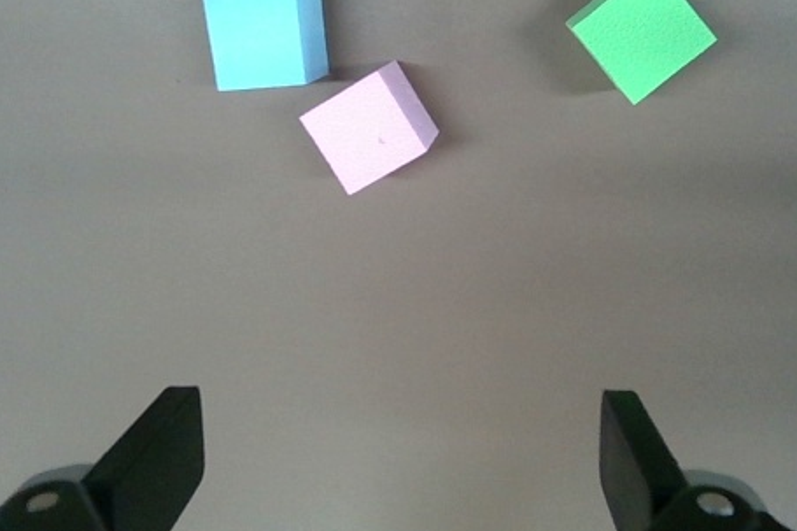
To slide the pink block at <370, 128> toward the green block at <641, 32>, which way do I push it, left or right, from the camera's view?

right

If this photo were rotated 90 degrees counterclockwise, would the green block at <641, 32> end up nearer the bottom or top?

top

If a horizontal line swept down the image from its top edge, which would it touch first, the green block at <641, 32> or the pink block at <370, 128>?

the green block

